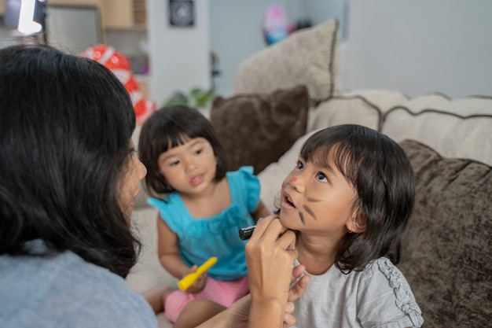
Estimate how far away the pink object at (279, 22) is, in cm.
318.9
